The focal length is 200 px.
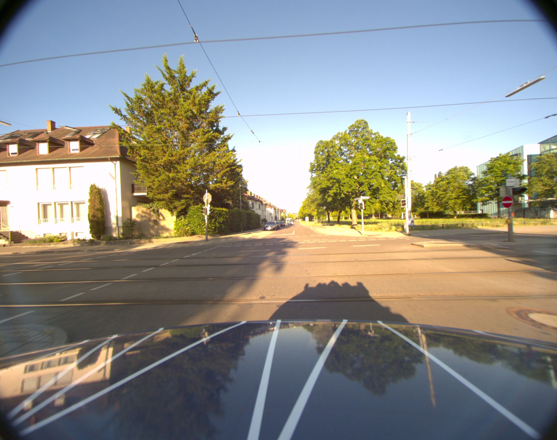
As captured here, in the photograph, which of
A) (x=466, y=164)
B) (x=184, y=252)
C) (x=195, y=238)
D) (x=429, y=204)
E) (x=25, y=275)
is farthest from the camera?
(x=429, y=204)

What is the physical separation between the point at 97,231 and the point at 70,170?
653cm

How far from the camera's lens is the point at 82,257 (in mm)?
11096

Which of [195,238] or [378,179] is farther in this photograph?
[378,179]

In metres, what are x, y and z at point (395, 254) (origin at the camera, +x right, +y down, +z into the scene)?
(4.97, 1.38, 8.36)

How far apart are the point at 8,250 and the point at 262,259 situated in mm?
22350

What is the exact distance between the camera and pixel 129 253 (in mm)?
11953

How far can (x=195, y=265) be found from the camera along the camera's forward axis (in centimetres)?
748

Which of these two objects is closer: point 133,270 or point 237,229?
point 133,270

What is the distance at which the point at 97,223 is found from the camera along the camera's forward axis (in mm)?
16607

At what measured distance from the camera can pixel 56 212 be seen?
17.8 meters

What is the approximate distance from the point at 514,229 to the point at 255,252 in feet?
77.0

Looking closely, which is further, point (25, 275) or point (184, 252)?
point (184, 252)

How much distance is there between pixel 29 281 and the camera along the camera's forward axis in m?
6.20

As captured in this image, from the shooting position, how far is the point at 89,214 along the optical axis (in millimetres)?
16443

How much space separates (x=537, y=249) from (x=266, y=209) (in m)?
58.3

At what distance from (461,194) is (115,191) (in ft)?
170

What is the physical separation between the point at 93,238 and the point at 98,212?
223 centimetres

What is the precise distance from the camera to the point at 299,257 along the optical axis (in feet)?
27.7

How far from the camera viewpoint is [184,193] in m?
17.2

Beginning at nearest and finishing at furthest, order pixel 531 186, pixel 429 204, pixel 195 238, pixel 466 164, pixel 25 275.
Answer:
pixel 25 275 < pixel 195 238 < pixel 531 186 < pixel 466 164 < pixel 429 204

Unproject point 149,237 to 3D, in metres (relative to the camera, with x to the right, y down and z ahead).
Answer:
(-11.04, 1.32, 16.64)

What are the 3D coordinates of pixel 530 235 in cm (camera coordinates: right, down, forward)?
(1789, 96, 1393)
